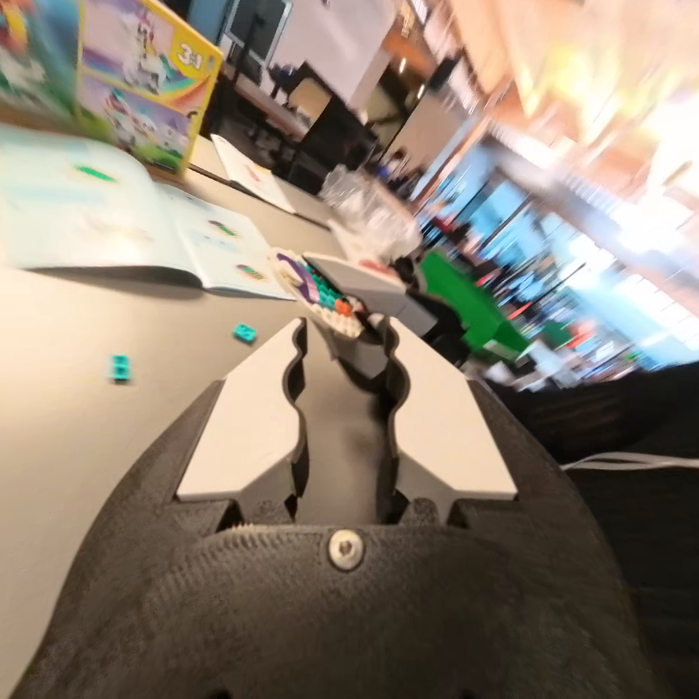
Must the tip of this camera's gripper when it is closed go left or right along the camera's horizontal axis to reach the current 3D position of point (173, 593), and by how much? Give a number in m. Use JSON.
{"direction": "left", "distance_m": 0.027}

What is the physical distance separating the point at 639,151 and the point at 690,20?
2377 millimetres

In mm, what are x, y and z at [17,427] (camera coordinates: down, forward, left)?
(35, 130, 148)

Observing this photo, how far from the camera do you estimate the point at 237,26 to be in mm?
1547

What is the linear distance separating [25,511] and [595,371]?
5.78m

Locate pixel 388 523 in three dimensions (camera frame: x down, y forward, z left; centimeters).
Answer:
(13.3, 22.4, -3.0)

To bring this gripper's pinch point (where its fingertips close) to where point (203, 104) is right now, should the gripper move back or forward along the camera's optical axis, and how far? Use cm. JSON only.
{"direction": "forward", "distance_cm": 17.2}

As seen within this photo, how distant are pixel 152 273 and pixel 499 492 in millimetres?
280

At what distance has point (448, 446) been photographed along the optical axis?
73 mm

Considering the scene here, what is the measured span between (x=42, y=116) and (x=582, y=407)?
635mm

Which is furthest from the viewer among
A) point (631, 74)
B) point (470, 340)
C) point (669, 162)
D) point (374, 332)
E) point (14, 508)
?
point (669, 162)

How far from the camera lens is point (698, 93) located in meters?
2.94

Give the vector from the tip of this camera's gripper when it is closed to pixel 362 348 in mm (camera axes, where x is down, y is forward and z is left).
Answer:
(14, 52, -9)

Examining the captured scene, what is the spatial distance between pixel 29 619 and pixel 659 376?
501mm

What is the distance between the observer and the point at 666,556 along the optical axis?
201 millimetres

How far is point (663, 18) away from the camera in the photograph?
2774 millimetres

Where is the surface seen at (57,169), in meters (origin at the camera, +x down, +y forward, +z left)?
(-0.145, 0.236, 0.235)

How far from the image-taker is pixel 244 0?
1.49 meters

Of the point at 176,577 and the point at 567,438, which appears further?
the point at 567,438

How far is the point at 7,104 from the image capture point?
24.8cm

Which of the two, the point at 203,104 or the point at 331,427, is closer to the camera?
the point at 331,427

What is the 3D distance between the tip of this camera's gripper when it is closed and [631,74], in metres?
5.97

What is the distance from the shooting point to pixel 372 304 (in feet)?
0.59

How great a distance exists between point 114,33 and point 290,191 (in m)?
0.43

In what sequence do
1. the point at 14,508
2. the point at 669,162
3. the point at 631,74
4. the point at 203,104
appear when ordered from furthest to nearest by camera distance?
the point at 669,162, the point at 631,74, the point at 203,104, the point at 14,508

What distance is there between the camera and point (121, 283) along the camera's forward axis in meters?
0.22
